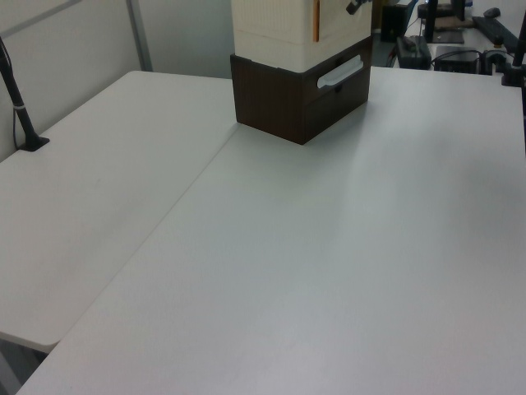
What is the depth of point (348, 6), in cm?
124.9
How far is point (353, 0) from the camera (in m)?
1.233
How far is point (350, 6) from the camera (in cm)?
124.6
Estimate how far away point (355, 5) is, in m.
1.239
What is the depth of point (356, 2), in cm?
122.9
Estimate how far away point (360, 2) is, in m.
1.233
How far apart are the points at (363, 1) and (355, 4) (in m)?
0.021
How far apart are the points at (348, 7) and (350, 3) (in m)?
0.010
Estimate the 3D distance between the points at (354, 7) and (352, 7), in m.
0.007
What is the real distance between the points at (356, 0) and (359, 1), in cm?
0.9
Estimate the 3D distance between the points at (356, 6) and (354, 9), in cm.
0.8
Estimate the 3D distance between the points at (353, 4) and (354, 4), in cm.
0.2
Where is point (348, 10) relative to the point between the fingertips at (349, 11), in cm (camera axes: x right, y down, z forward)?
-0.3, 0.0, -0.6
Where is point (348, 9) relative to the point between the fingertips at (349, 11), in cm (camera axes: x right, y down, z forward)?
-0.5, -0.2, -0.5
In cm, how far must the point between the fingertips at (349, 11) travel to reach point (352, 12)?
1.2
